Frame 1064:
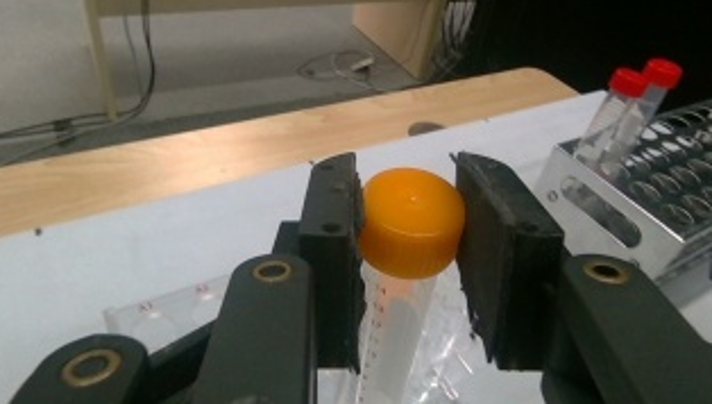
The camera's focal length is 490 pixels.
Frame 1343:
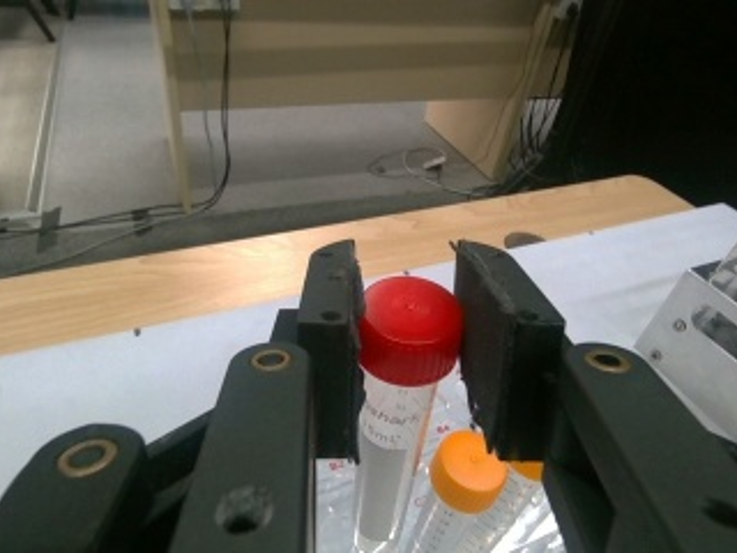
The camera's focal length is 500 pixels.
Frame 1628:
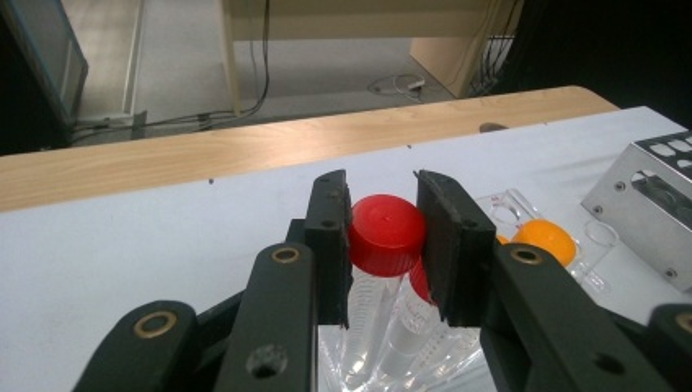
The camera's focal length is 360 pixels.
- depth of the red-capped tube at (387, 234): 0.1 m
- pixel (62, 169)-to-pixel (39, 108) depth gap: 0.8 m
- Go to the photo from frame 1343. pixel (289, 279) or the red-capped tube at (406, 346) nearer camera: The red-capped tube at (406, 346)
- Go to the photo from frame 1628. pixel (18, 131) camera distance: 1.1 m
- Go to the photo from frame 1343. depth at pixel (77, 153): 1.8 m
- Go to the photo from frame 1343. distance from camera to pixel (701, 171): 1.2 m
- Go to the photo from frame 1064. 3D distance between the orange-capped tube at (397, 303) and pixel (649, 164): 0.3 m
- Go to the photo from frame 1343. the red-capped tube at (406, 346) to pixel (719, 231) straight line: 0.5 m
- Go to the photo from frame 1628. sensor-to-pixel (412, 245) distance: 0.1 m
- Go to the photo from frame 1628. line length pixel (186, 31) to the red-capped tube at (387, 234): 2.6 m
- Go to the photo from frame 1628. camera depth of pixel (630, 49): 1.0 m
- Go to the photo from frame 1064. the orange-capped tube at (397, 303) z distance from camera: 0.1 m
